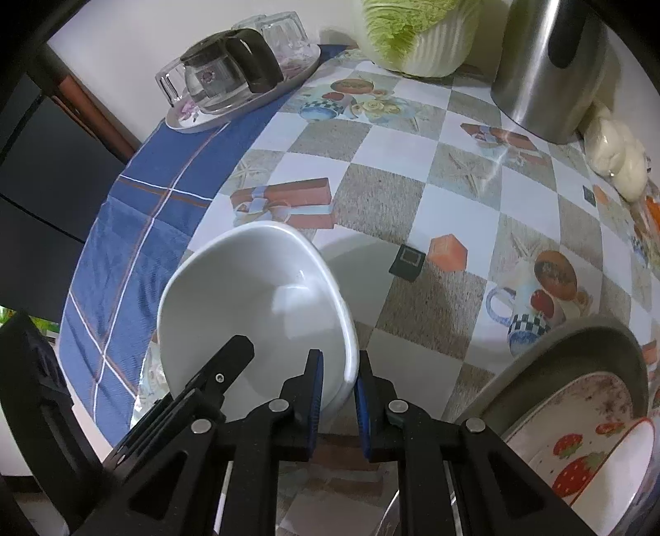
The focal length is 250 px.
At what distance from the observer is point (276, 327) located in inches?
6.89

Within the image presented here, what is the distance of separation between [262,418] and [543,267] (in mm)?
213

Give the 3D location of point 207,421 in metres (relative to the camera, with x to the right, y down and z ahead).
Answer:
(-0.041, 0.043, 0.067)

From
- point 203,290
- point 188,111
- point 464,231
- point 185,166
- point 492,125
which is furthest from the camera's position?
point 188,111

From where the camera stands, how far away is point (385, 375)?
0.511 feet

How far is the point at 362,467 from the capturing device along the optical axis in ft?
0.46

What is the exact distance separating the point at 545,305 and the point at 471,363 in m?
0.08

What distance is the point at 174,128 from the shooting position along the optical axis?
0.26m

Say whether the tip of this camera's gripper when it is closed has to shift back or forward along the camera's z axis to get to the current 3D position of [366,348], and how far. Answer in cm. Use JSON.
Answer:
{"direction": "forward", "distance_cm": 3.3}

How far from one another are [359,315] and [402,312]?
0.094 ft

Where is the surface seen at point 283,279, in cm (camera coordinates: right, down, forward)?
(-3.2, -0.7, 15.7)

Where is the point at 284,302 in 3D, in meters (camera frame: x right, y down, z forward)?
(-0.035, 0.008, 0.172)

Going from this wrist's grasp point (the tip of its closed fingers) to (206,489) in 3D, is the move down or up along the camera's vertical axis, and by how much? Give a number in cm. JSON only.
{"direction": "down", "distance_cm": 1.7}

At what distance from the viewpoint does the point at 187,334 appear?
0.469ft

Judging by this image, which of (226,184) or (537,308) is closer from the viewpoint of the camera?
(537,308)

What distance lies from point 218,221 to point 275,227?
0.394ft

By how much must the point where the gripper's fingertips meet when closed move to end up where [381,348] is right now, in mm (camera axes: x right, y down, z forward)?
(29, 1, 31)

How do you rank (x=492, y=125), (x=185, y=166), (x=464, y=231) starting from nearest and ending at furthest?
(x=464, y=231)
(x=492, y=125)
(x=185, y=166)

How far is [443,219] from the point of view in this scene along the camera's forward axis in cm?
17.3

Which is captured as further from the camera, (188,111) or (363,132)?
(188,111)

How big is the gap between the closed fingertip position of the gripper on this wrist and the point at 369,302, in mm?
54

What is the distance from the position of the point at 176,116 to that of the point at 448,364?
0.49 m

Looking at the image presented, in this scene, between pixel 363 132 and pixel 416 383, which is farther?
pixel 363 132

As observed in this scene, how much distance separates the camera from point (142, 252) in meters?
0.22

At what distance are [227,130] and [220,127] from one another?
19 mm

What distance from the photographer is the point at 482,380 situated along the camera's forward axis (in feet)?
0.47

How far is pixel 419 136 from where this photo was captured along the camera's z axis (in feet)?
0.65
